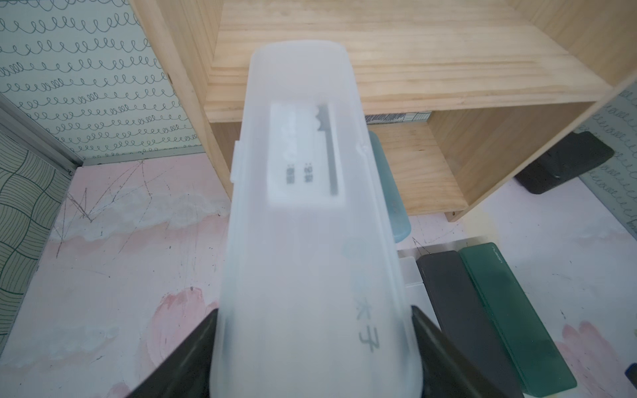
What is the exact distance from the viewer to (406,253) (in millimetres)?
414

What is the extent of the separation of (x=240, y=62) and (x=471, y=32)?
25.9 cm

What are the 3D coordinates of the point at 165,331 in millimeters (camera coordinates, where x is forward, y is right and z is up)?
(339, -227, -196)

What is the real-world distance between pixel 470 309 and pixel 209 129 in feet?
1.408

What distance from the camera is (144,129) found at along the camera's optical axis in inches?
19.03

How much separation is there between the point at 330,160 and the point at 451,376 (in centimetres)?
9.6

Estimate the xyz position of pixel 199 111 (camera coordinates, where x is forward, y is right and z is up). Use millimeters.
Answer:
(171, -88, 59)

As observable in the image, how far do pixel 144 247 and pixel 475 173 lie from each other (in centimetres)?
58.9

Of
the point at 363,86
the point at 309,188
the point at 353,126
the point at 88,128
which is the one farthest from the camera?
the point at 88,128

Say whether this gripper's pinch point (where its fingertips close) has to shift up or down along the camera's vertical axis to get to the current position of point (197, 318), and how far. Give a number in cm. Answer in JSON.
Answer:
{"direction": "down", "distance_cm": 13.2}

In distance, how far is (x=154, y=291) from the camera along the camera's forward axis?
366 mm

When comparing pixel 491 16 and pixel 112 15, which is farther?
pixel 112 15

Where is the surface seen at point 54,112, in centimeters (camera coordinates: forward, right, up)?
(42.2, -49.2, 14.3)

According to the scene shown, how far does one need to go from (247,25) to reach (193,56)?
0.105 m

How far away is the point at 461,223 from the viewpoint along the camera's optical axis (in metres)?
0.450

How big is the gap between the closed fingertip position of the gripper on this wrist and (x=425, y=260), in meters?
0.351

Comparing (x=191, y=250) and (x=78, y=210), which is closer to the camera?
(x=191, y=250)

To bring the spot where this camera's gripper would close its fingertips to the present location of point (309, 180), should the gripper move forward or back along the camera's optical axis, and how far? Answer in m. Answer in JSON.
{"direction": "forward", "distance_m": 0.024}

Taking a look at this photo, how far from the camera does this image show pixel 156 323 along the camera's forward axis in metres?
0.343

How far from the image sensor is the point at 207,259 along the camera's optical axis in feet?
1.294

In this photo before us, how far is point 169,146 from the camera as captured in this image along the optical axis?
0.529 metres

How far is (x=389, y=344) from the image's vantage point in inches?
3.22

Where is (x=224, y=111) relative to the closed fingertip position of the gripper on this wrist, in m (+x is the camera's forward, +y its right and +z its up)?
(0.081, -0.071, 0.111)

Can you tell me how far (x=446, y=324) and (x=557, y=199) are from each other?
15.86 inches

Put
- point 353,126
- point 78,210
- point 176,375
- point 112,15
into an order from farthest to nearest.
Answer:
point 78,210, point 112,15, point 353,126, point 176,375

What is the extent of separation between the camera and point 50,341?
0.327m
